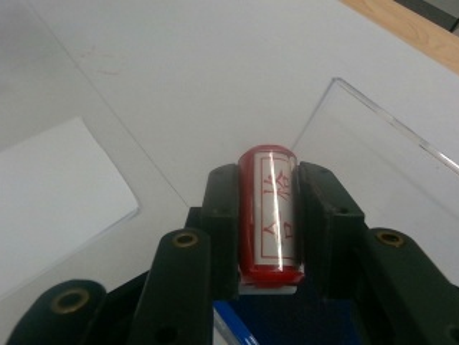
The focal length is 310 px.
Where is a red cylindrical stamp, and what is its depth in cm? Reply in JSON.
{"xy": [268, 262], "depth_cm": 8.3}
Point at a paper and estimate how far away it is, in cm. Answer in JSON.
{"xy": [29, 203], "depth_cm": 21.8}
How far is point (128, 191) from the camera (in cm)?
22.6
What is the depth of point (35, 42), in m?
0.311
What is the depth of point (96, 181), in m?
0.229
